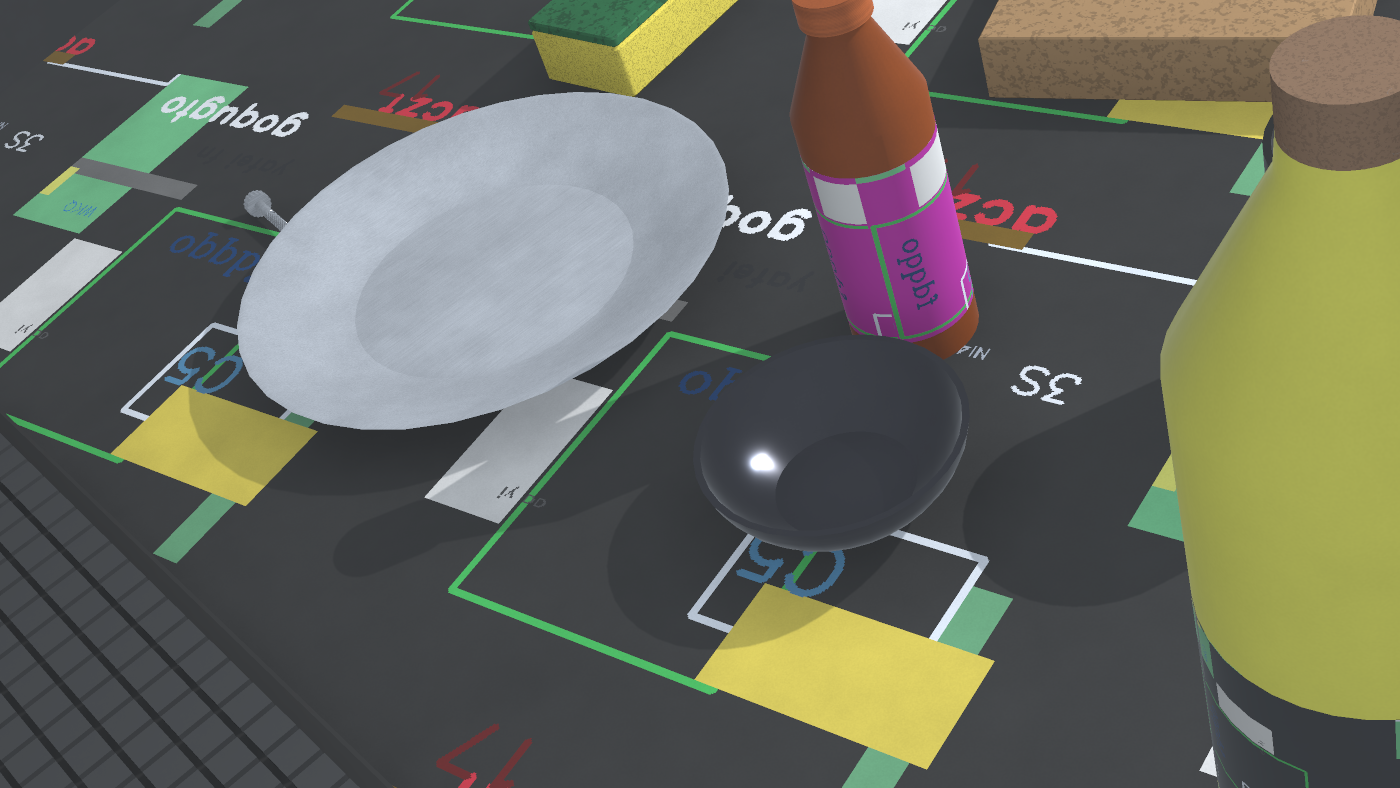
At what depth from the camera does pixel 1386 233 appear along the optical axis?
361 mm

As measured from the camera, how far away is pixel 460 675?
73.1cm

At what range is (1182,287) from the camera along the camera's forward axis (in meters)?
0.781

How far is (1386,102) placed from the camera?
0.345 m

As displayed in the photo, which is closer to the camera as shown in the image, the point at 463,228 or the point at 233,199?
the point at 463,228

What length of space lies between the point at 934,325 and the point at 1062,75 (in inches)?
7.44

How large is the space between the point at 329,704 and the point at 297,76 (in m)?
0.524

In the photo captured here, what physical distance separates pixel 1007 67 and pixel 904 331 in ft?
0.643

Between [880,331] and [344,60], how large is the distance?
19.67 inches

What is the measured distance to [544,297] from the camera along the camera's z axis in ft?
2.929

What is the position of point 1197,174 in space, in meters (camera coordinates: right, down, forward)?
(0.228, -0.100, 0.832)

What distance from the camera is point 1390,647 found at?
408 millimetres

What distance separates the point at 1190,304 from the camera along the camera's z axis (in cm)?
41.0

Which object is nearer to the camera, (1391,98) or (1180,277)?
(1391,98)

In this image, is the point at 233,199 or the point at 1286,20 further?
the point at 233,199

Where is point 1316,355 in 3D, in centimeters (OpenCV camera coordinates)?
(12.6, -0.8, 37.3)

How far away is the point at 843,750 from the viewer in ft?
2.144

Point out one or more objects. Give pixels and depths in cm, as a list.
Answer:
- bottle [879,181]: 72.3 cm
- bolt [262,208]: 101.4 cm
